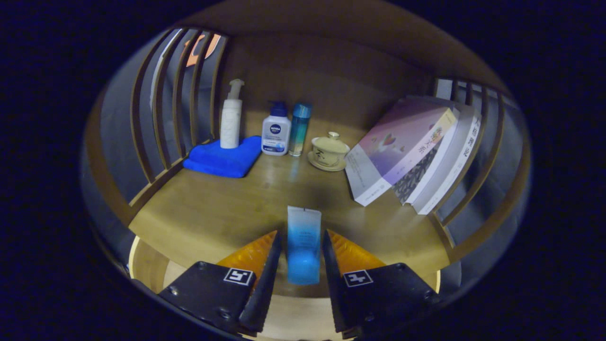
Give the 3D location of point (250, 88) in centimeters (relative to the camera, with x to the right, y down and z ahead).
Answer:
(-12.7, -21.7, 27.2)

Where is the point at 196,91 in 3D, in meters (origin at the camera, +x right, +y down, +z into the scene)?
(-0.217, -0.182, 0.191)

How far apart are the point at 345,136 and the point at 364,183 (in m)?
0.16

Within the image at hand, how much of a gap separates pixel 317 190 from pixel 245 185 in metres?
0.12

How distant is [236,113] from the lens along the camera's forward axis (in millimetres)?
277

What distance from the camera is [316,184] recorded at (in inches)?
10.60

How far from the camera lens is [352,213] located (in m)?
0.22

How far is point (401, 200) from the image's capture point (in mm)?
263

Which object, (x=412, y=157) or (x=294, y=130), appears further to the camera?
(x=294, y=130)

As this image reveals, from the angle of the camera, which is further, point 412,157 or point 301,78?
point 301,78

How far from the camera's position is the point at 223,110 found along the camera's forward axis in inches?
10.42

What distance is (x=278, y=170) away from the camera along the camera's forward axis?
28.9 centimetres

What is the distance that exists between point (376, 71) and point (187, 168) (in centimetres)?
46.2

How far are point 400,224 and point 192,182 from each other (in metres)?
0.36

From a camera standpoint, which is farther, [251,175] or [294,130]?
[294,130]

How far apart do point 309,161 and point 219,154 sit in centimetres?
18.7

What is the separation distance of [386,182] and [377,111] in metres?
0.21

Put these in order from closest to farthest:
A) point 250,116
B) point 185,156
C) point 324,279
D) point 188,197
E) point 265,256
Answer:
point 265,256 < point 324,279 < point 188,197 < point 185,156 < point 250,116

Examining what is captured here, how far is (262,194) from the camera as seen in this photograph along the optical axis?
0.734 feet

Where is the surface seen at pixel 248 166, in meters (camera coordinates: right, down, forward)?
(-0.108, -0.013, 0.268)

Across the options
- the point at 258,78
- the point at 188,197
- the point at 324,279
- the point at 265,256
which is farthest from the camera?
the point at 258,78

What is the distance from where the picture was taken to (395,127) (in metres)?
0.24

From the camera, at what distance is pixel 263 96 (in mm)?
287
